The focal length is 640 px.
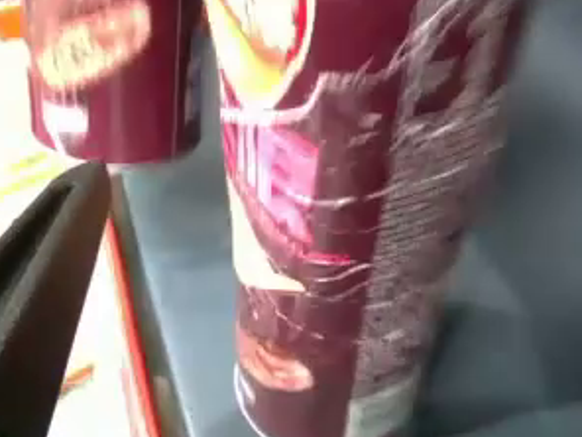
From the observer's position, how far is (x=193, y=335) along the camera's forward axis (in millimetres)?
265

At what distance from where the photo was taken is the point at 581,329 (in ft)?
0.843

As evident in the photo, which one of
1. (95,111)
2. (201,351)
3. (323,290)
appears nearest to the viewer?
(323,290)

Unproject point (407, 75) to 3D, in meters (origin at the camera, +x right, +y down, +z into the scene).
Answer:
(0.020, -0.025, 0.111)

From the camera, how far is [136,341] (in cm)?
26.2

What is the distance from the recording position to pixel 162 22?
204 millimetres

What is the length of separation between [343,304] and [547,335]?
0.138m

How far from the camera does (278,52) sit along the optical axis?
114 mm

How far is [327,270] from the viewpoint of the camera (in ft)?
0.480

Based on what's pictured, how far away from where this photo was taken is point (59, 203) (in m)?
0.107

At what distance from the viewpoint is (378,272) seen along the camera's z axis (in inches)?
5.79

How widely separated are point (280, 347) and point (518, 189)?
195 millimetres

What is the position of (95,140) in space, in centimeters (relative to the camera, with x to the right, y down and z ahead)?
(-6.7, -2.7, 22.4)

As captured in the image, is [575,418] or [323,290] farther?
[575,418]

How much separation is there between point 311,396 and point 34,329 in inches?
4.21

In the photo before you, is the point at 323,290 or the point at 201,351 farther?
the point at 201,351

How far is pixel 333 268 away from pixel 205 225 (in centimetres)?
16.9

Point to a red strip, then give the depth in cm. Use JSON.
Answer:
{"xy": [146, 400], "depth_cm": 24.3}
